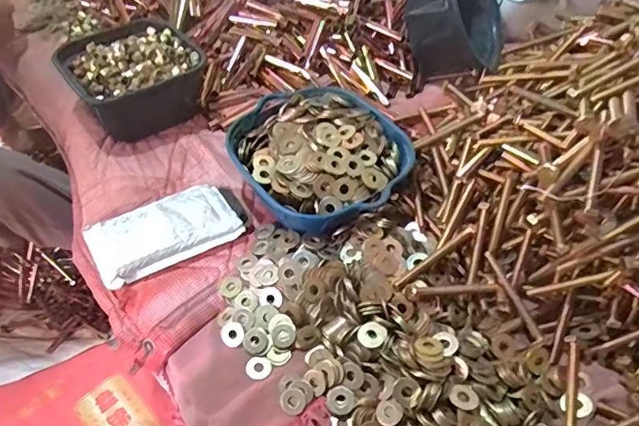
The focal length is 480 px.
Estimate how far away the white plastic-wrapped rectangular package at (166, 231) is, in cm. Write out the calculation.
Edge pixels: (94, 263), (239, 201)
True size ~ 18.2 cm
Apparent size = sqrt((239 - 94)**2 + (263 - 201)**2) = 158 px
Distance from the camera = focal length * true size / apparent size = 480 * 18.2 / 158 = 55.3 cm
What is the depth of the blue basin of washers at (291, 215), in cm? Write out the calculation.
Edge pixels: (271, 93), (373, 211)
True size ~ 18.2 cm
Apparent size = sqrt((373 - 271)**2 + (211 - 93)**2) = 156 px
Distance from the camera = focal length * true size / apparent size = 480 * 18.2 / 156 = 56.0 cm
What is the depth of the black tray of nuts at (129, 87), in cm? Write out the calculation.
Edge pixels: (82, 100), (203, 52)
True size ~ 17.9 cm
Apparent size = sqrt((203 - 82)**2 + (100 - 52)**2) = 130 px
Distance from the camera = focal length * true size / apparent size = 480 * 17.9 / 130 = 66.1 cm
